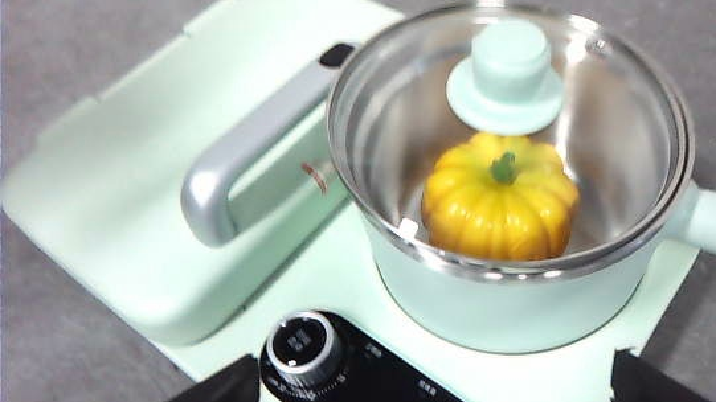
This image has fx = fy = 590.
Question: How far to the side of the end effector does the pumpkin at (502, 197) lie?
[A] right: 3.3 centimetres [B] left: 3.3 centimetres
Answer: A

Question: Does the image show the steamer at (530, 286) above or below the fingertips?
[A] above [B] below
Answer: A

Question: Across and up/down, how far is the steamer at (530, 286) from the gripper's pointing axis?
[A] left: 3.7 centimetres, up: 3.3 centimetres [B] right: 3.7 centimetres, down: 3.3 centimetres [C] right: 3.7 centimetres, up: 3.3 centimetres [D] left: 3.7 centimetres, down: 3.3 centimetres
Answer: B

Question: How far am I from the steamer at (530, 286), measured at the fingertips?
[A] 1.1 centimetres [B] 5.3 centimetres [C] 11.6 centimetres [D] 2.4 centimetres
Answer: C

